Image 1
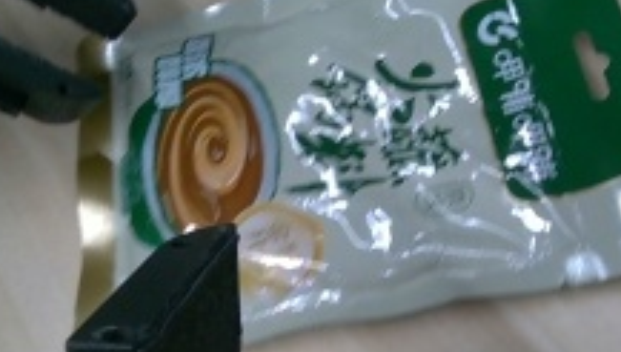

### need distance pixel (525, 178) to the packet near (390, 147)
4.2 cm

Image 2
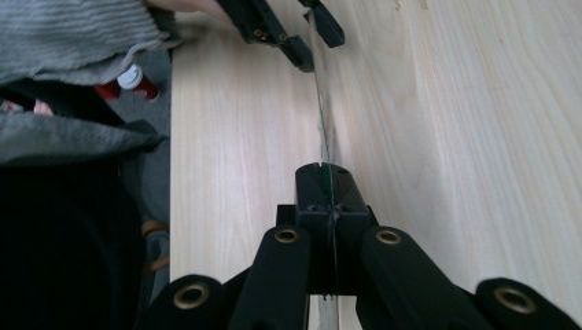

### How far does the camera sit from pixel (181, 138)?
32.4 cm

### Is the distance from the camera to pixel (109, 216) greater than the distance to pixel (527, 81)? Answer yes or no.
Yes

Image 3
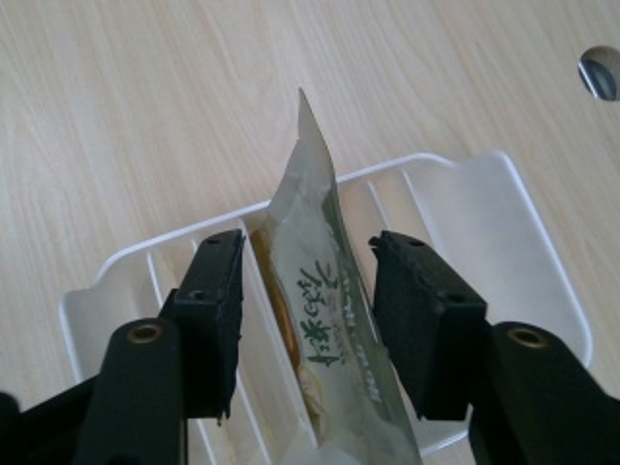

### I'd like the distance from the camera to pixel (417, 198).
30.8 cm

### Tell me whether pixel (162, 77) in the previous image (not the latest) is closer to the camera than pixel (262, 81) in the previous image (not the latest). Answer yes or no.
No

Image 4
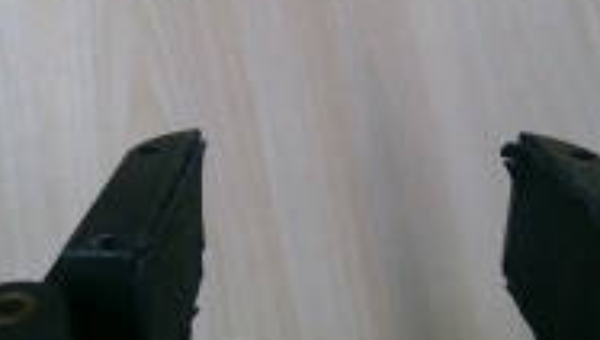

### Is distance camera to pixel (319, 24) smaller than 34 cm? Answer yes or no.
Yes

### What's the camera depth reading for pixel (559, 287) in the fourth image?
8.8 cm

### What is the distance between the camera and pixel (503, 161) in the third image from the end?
25.0 cm

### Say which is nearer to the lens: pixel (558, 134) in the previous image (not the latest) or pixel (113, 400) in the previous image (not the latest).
Pixel (113, 400) in the previous image (not the latest)

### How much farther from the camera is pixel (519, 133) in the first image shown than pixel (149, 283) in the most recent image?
11.1 cm

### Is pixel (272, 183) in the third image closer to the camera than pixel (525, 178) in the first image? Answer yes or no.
No

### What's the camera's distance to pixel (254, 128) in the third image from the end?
30.8 cm

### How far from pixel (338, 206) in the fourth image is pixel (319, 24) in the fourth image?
6.3 cm

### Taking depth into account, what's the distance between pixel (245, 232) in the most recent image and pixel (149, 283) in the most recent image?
15.8 cm

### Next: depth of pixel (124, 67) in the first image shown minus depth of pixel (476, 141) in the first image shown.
4.4 cm

